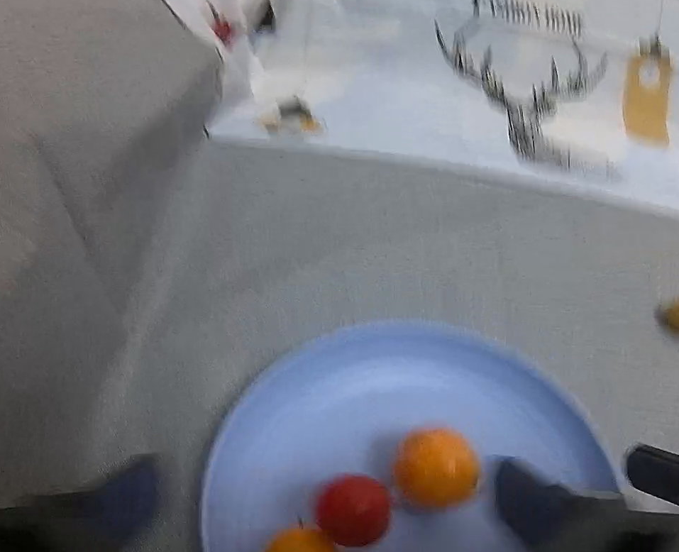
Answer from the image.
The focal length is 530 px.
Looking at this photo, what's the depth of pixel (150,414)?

~246 millimeters

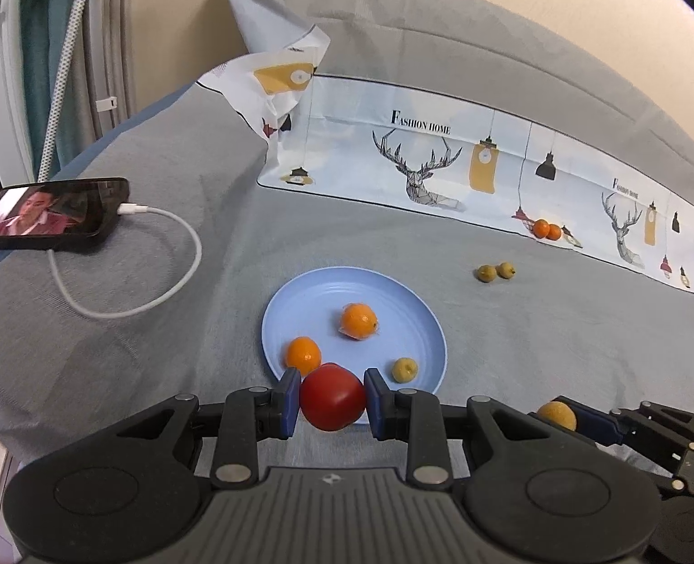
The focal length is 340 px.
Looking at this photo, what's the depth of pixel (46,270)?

~156 millimeters

